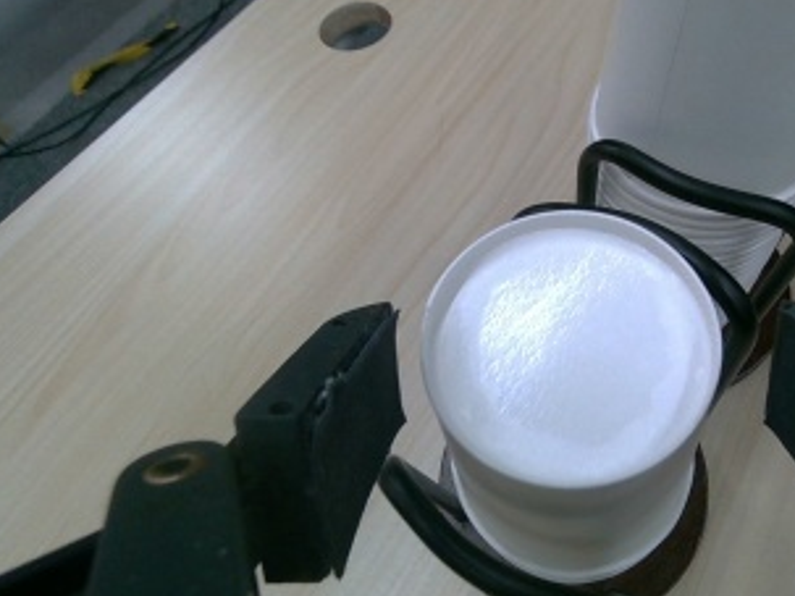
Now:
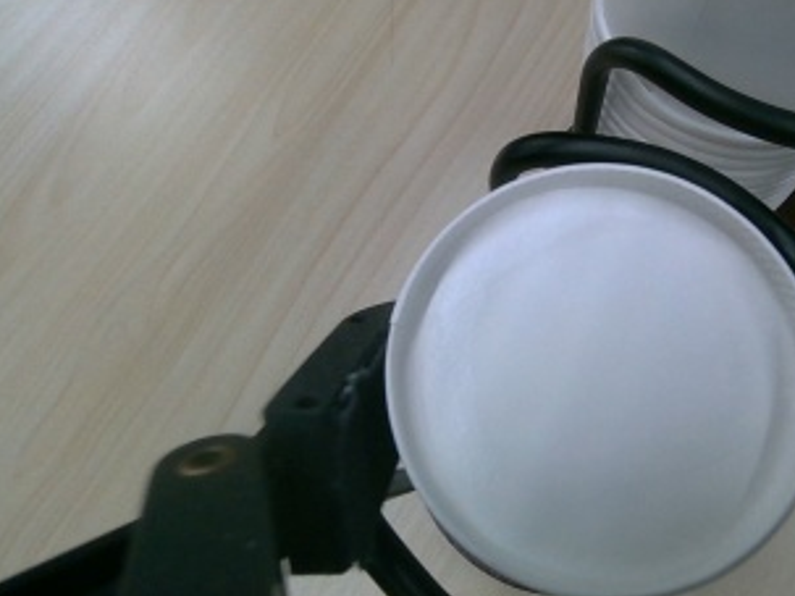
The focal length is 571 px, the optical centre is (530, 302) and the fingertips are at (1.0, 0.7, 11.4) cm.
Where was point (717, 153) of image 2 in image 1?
[685, 225]
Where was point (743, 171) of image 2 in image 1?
[710, 240]
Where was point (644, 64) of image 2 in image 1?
[620, 157]
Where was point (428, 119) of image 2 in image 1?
[466, 213]
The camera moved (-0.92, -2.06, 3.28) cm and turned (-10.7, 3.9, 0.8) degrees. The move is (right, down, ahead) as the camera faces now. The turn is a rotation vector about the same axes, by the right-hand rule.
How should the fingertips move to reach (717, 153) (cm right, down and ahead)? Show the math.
Same point in image 1: (685, 225)
Lens distortion: small
Without the rotation = (685, 225) rotated by (10.7, -3.9, -0.8) degrees = (648, 112)
Disparity in x = 648 - 717 = -69 px
Pixels from centre = 648 - 530 = 118 px
Depth = (focal length · move right - pixels from centre · move ahead) / disparity = (571 · (-0.92) - 118 · 3.28) / (-69) = (-525.32 - 387.04) / (-69) = -912.36 / (-69) = 13.2 cm
Right of the camera = (x - centre x) · depth / focal length = (717 - 530) · 13.2 / 571 = 4.3 cm
Down from the camera = (y - centre y) · depth / focal length = (153 - 302) · 13.2 / 571 = -3.4 cm
From the fingertips = (right, down, depth) - fingertips = (4.3, -3.4, 13.2) - (1.0, 0.7, 11.4) = (3.3, -4.1, 1.8) cm
Between the fingers? no
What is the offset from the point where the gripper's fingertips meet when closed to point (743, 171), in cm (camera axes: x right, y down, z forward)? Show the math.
Same point in image 1: (710, 240)
Lens distortion: small
Without the rotation = (710, 240) rotated by (10.7, -3.9, -0.8) degrees = (672, 128)
Disparity in x = 672 - 743 = -71 px
Pixels from centre = 672 - 530 = 142 px
Depth = (focal length · move right - pixels from centre · move ahead) / disparity = (571 · (-0.92) - 142 · 3.28) / (-71) = (-525.32 - 465.76) / (-71) = -991.08 / (-71) = 14.0 cm
Right of the camera = (x - centre x) · depth / focal length = (743 - 530) · 14.0 / 571 = 5.2 cm
Down from the camera = (y - centre y) · depth / focal length = (171 - 302) · 14.0 / 571 = -3.2 cm
From the fingertips = (right, down, depth) - fingertips = (5.2, -3.2, 14.0) - (1.0, 0.7, 11.4) = (4.2, -3.9, 2.6) cm
Between the fingers? no
